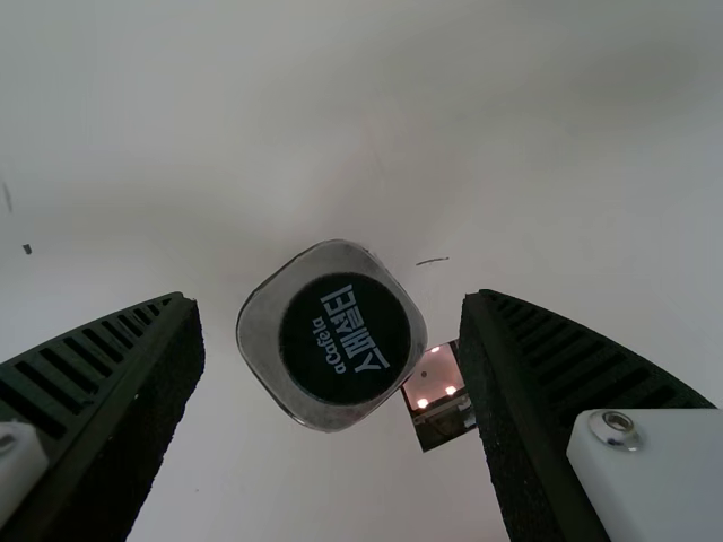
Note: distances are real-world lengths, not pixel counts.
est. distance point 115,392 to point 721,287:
40.2 centimeters.
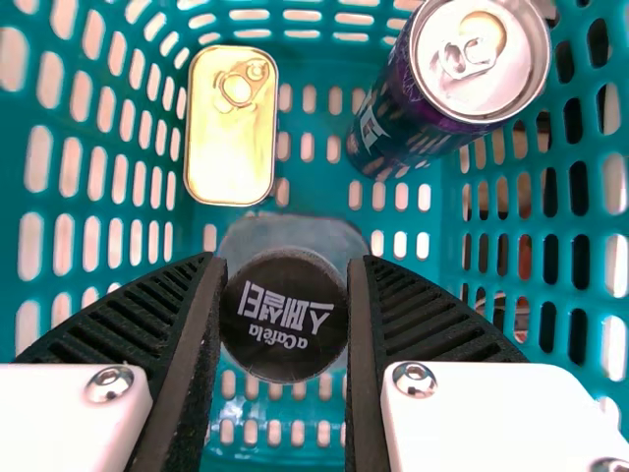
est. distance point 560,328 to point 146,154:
24.0 centimeters.
